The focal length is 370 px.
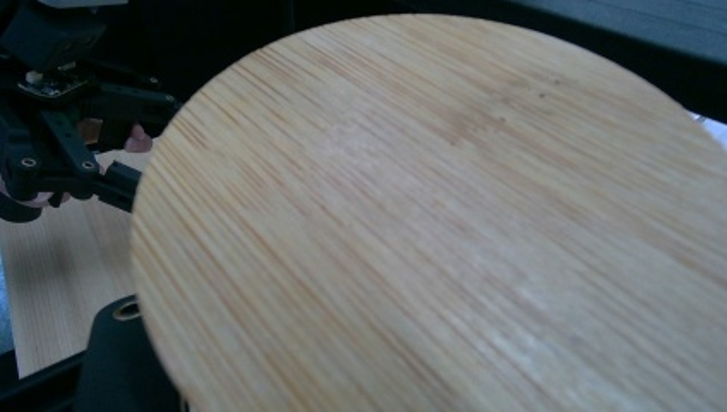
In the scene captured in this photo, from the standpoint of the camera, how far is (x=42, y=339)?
0.818 ft

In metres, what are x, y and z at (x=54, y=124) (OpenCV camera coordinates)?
(-0.164, -0.043, 0.196)

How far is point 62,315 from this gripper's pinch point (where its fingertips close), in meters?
0.277

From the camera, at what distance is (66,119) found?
203 mm

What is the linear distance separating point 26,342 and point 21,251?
0.093m

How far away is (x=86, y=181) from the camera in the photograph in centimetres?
18.9

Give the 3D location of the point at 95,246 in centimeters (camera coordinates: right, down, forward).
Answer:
(-22.3, 3.4, 30.8)

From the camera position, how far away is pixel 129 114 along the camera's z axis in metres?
0.255

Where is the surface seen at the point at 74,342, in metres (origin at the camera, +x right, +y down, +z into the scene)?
(-0.194, 0.092, 0.249)

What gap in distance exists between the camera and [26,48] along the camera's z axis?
192mm

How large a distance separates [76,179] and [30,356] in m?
0.141

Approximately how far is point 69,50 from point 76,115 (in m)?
0.036

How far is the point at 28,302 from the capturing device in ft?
0.881

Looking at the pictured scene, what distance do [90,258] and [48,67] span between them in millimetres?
162

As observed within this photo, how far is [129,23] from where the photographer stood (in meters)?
0.937

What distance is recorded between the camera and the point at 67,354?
24.3 centimetres

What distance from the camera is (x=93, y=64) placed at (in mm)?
242

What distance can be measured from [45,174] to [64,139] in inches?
0.82
